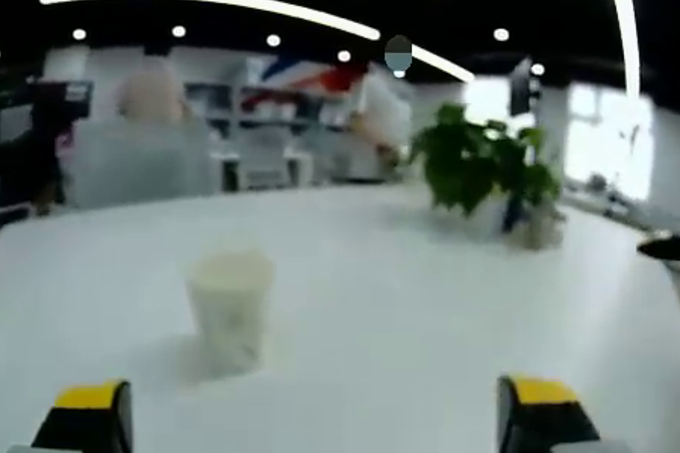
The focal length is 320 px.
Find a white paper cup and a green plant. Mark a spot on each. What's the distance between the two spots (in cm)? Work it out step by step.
White paper cup: pixel (230, 282), depth ≈ 23.5 cm
Green plant: pixel (473, 161), depth ≈ 58.3 cm
Gap in the image plane ≈ 44.9 cm
Depth gap = 58.3 − 23.5 = 34.8 cm
Straight-line distance = √(gap in the image plane² + depth gap²) = √(44.9² + 34.8²) = 56.8 cm
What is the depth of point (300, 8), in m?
3.114
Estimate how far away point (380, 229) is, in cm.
68.1
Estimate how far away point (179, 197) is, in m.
0.923
